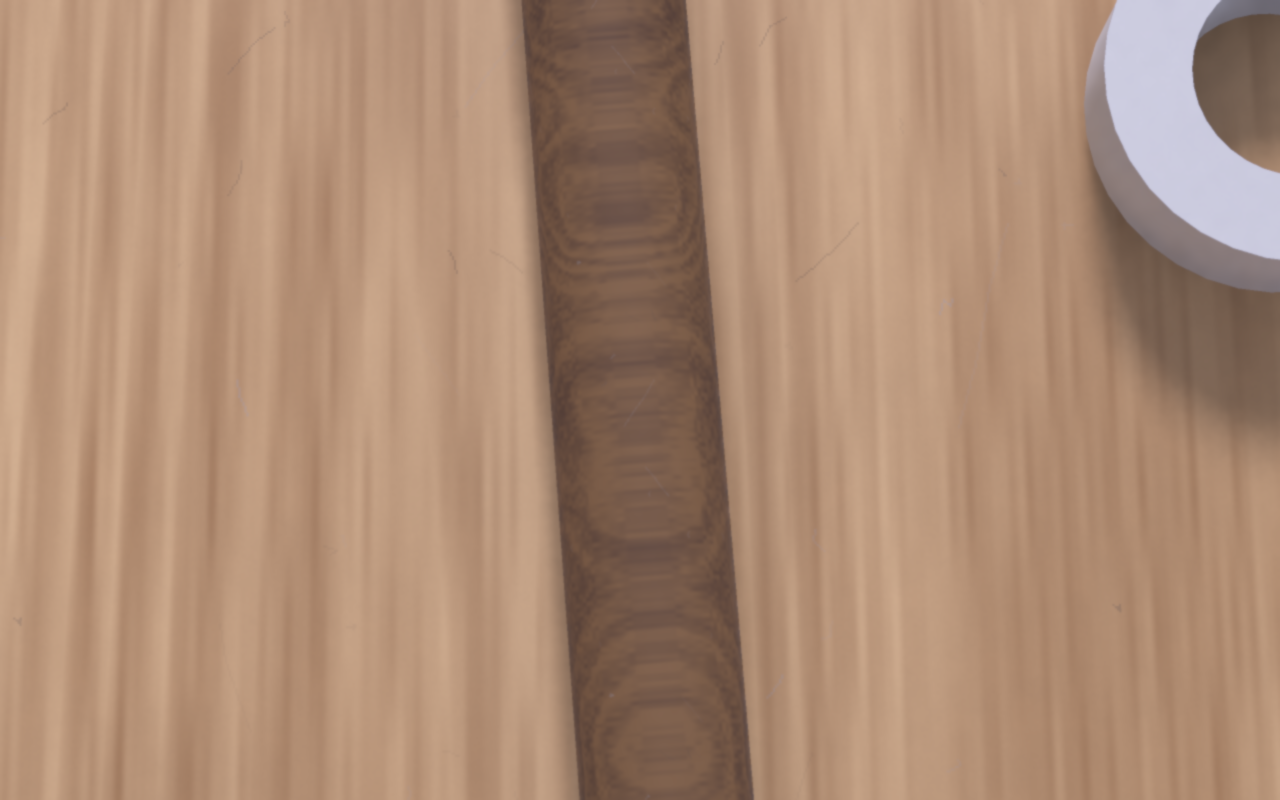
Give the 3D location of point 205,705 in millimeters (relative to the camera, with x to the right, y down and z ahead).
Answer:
(-65, 46, 402)

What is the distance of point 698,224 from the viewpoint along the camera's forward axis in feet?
1.30

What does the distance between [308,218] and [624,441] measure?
2.69 inches

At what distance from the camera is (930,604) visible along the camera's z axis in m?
0.40

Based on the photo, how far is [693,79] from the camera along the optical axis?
42.1 cm

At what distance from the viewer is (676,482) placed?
0.38 metres

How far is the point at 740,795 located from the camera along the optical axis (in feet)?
1.24

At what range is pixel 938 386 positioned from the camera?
1.348 ft

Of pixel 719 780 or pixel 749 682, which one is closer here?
pixel 719 780

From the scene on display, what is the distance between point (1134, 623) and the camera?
40.4 centimetres

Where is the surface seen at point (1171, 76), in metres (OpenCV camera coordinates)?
(0.079, -0.048, 0.401)

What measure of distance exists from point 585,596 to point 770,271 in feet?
0.21

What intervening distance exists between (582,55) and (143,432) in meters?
0.09

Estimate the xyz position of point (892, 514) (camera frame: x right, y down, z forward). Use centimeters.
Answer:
(3.8, 1.7, 40.7)

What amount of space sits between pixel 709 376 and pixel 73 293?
10.1 centimetres

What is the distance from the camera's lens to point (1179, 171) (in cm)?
39.8

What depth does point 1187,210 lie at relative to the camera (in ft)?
1.30

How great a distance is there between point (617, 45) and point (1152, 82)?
0.262ft

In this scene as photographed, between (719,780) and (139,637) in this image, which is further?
(139,637)

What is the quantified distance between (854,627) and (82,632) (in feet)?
0.38
